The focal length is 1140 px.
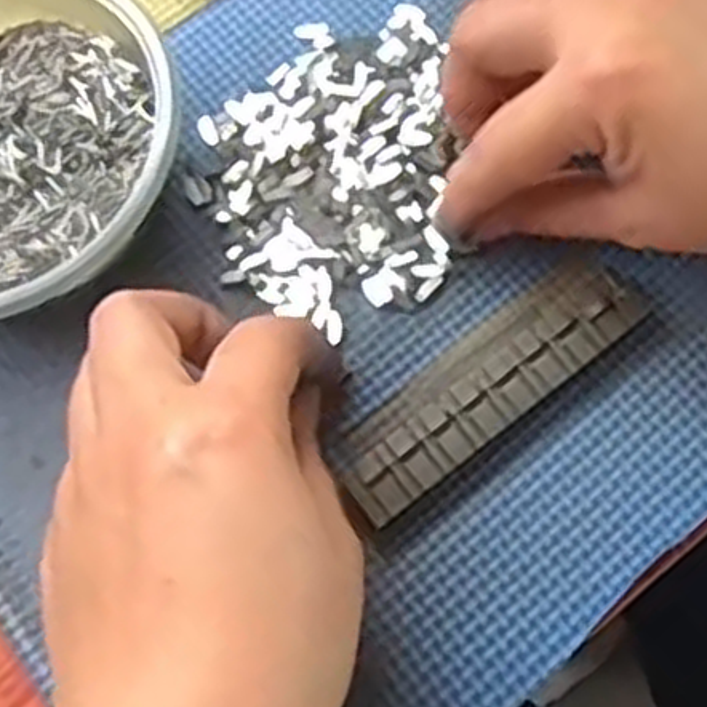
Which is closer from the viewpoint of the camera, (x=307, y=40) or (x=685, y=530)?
(x=685, y=530)

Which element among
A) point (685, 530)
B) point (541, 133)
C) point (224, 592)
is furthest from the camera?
point (685, 530)

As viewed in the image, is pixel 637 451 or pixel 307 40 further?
pixel 307 40

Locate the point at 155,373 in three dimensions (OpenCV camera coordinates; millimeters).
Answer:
(-48, 5, 282)

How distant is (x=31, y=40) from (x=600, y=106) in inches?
7.34

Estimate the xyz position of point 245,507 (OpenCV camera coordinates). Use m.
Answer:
(-0.023, 0.033, 0.253)

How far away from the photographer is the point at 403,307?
1.121 ft

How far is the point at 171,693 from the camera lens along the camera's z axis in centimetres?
24.0

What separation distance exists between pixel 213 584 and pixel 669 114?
151mm

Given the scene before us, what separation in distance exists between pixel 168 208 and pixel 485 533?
142 millimetres

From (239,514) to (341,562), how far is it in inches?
1.23

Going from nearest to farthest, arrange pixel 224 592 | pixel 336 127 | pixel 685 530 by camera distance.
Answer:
pixel 224 592 < pixel 685 530 < pixel 336 127

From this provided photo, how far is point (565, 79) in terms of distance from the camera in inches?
10.87

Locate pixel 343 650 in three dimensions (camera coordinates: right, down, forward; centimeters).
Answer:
(-0.2, 6.6, 26.0)

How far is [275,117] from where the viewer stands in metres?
0.361

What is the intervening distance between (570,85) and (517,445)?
107 mm

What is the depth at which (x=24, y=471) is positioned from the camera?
34.2cm

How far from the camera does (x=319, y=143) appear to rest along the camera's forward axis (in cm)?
35.7

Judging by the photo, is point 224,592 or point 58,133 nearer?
point 224,592

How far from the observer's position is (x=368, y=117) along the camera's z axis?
1.174 feet

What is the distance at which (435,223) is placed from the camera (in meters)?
0.346

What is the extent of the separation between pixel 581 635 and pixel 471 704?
0.115 feet

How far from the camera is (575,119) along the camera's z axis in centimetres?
27.6
